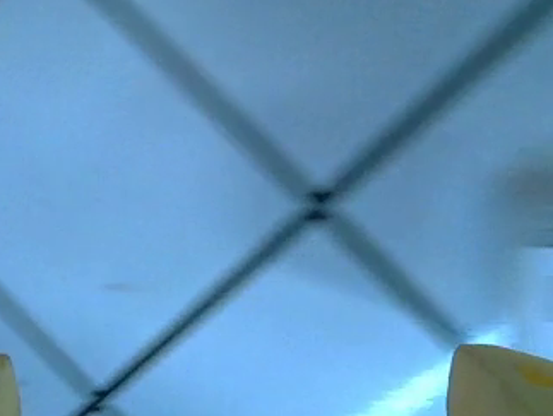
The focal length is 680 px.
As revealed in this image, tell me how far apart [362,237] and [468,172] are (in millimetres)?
29

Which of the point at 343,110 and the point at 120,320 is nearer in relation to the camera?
the point at 343,110

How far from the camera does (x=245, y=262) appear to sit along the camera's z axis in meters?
0.18

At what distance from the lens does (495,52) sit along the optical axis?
0.462 feet

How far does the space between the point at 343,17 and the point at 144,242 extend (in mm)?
80

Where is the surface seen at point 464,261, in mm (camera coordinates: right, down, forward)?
(43, 12, 160)

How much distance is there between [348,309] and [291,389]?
0.03 metres

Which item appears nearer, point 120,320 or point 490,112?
point 490,112

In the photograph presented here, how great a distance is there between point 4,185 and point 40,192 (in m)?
0.01

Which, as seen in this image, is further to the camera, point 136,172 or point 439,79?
point 136,172

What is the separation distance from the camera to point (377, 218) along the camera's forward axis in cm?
16.2

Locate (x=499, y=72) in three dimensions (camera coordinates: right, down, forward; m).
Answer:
(0.046, -0.028, 0.142)

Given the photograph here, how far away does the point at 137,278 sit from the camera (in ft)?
0.62

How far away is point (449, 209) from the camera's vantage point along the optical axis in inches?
6.16

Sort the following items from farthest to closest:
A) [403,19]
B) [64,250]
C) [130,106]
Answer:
[64,250] → [130,106] → [403,19]

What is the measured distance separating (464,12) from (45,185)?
0.12 m

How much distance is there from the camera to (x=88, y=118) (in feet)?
0.57

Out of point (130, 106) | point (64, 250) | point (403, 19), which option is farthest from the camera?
point (64, 250)

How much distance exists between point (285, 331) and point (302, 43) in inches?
2.96

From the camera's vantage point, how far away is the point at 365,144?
6.14 inches

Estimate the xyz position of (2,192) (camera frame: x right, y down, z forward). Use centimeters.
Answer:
(-8.0, -0.4, 19.1)

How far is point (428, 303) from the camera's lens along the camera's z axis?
6.57 inches

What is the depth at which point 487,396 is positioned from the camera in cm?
8.5
